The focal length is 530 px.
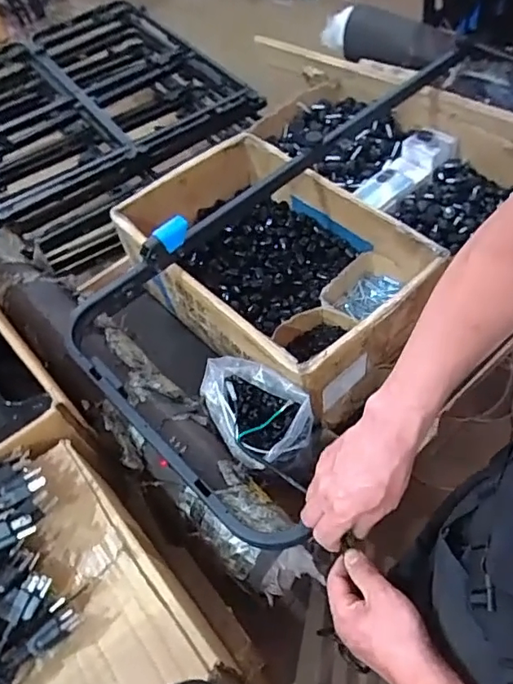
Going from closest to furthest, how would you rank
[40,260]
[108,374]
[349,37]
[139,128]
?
[108,374] → [40,260] → [349,37] → [139,128]

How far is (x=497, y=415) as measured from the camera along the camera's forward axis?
1.566 m

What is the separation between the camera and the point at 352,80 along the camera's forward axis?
123.6 centimetres

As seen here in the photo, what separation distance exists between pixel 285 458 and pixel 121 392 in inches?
9.66

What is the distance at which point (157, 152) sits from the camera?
6.435ft

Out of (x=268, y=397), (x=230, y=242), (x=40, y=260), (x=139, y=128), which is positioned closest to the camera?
(x=268, y=397)

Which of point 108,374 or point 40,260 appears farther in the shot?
point 40,260

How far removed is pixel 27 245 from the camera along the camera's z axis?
1.833 m

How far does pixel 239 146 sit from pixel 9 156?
1.482 meters

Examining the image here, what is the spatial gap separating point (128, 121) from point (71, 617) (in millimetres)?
2418

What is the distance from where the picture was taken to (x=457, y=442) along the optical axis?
1.538 m

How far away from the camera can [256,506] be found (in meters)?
0.637

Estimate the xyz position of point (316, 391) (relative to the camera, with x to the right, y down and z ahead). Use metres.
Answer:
(0.092, 0.077, 0.795)

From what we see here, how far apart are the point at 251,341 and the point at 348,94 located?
2.503ft

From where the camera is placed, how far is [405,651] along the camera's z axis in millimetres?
452

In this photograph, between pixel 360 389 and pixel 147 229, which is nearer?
pixel 360 389

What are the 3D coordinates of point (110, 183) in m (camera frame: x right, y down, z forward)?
(-0.518, -0.556, 1.958)

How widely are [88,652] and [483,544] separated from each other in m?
0.398

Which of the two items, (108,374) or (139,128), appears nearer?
(108,374)

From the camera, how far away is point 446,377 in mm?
480

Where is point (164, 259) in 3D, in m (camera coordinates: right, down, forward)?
(-0.146, -0.128, 0.862)

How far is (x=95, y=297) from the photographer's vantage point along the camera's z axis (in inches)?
32.55

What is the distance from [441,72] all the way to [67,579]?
3.673 feet
